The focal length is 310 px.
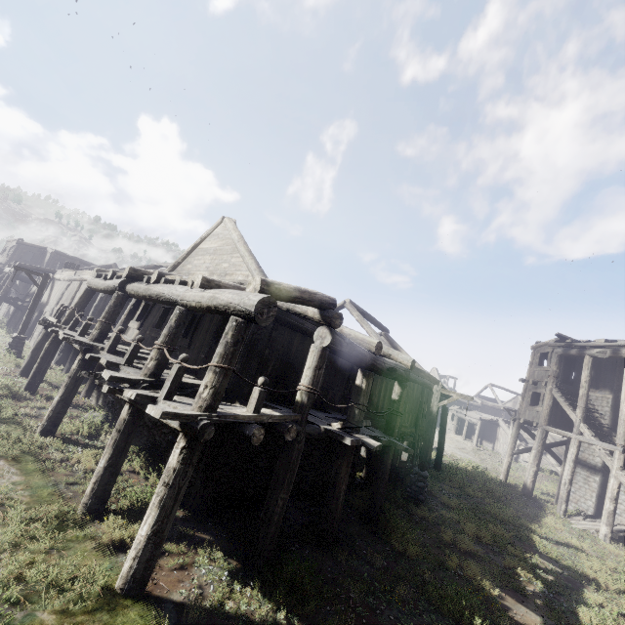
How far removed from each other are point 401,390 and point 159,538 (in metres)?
7.81

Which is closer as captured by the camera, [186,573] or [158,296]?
[186,573]

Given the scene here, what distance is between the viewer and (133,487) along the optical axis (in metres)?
7.16

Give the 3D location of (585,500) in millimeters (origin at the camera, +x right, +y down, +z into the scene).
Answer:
(15899, 10950, 18203)

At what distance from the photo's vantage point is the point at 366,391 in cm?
877

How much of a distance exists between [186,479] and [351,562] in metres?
4.67

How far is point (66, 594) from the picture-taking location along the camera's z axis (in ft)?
13.8

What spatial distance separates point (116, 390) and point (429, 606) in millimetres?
7818

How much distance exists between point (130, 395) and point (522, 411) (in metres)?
25.0

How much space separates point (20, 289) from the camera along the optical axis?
33.0 m

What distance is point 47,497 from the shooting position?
6.24m

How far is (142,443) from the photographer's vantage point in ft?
33.0

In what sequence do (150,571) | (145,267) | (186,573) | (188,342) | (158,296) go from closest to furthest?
(150,571)
(186,573)
(158,296)
(188,342)
(145,267)

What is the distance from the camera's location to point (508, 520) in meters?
13.6

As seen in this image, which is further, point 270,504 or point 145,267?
point 145,267

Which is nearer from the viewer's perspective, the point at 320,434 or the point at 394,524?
the point at 320,434

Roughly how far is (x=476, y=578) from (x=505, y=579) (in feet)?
4.04

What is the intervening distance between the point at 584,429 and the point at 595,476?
10.9 ft

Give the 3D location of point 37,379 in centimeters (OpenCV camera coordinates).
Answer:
(-1091, 265, 1240)

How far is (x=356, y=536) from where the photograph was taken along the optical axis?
8523 mm

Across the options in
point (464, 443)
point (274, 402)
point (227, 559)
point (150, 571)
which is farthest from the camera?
point (464, 443)

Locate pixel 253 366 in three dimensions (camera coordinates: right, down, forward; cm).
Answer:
(-160, 146, 844)

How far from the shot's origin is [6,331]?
73.4 feet
